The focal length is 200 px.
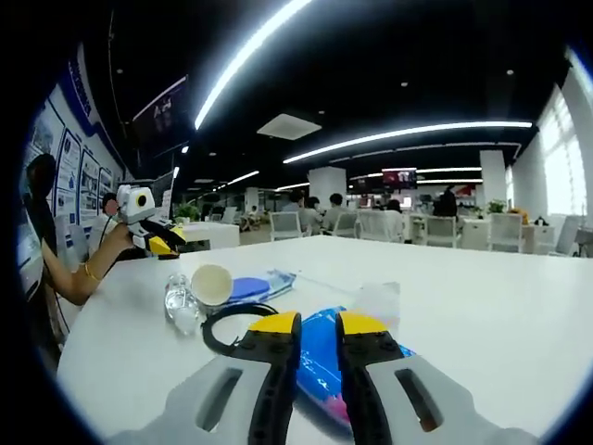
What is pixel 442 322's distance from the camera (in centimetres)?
23.9

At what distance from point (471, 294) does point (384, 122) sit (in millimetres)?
3820

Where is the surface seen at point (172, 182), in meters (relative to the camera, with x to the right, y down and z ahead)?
(-0.671, -0.207, 0.762)

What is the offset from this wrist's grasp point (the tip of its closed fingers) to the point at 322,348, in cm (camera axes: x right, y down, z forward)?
(-0.1, 5.6, 2.6)

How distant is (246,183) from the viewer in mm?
5078

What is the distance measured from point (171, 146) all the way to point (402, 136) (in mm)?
4383

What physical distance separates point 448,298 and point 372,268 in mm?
276

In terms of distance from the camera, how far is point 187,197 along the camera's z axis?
4.940 meters

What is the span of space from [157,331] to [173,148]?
3.128 ft

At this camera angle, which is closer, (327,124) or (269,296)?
(269,296)

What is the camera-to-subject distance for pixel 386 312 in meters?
0.142

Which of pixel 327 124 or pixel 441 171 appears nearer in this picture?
pixel 327 124

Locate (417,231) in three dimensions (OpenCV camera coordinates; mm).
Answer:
(1469, 87, 2469)

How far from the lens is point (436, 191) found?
4459 mm

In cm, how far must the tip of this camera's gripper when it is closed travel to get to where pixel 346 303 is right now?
25.0

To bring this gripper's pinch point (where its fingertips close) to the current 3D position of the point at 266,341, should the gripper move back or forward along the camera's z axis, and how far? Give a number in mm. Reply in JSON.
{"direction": "back", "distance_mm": 52}

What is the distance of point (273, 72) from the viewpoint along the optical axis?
1.989 m

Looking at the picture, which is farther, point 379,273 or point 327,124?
point 327,124

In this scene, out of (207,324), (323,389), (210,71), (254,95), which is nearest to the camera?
(323,389)

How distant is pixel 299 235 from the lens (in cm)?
286.9

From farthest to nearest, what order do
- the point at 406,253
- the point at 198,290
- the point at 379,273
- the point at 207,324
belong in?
the point at 406,253 → the point at 379,273 → the point at 198,290 → the point at 207,324

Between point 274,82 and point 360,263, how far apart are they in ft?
8.957

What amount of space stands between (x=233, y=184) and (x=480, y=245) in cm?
562.1

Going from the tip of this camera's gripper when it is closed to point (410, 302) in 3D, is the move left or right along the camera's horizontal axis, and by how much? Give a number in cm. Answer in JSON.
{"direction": "right", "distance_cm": 18.0}

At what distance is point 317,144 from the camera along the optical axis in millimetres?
4450

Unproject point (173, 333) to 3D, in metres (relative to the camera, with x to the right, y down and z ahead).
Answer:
(-0.213, 0.167, 0.213)

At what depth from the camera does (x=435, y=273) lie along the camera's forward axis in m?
0.469
